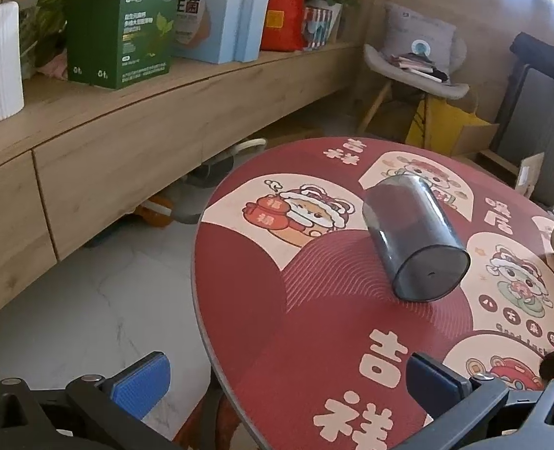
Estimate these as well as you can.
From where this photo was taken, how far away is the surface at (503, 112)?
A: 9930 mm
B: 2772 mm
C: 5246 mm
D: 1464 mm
D
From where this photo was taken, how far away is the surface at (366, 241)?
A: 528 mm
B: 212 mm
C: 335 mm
C
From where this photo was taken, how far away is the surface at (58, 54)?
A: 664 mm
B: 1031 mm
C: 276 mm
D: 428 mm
A
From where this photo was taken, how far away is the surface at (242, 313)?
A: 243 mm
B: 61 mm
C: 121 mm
A
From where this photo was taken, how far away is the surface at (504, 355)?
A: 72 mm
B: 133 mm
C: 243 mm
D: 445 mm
C
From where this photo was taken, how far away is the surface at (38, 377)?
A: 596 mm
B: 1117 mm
A
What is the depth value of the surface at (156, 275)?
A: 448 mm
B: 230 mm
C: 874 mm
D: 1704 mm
C
